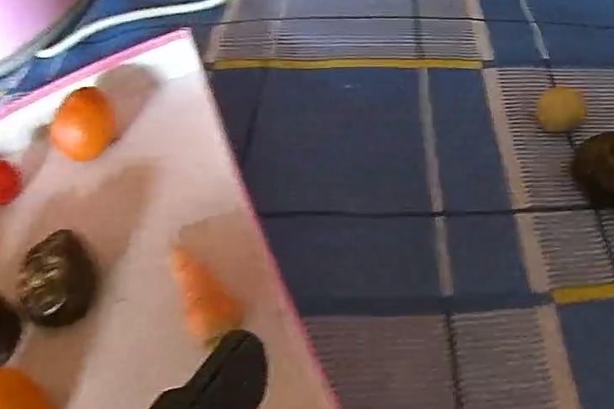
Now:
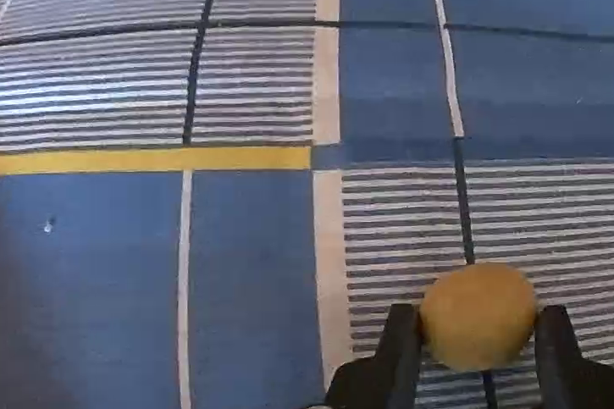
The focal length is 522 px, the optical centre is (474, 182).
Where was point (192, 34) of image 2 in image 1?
[410, 20]
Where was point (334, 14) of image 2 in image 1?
[479, 16]
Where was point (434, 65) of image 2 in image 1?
[531, 35]
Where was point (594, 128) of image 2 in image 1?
[609, 59]
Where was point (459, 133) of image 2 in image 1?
[546, 58]
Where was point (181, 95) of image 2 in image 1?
[411, 41]
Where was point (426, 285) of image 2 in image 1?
[539, 107]
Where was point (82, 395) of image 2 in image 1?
[371, 145]
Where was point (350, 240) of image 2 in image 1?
[503, 91]
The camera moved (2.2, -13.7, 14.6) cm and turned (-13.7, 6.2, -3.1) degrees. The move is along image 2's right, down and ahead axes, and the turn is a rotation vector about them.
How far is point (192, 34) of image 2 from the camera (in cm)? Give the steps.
In image 1: (410, 20)
Lens distortion: too large to triangulate
Depth ≈ 14.4 cm
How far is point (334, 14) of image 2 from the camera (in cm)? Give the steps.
In image 1: (479, 16)
Lens distortion: too large to triangulate
Depth ≈ 15.9 cm
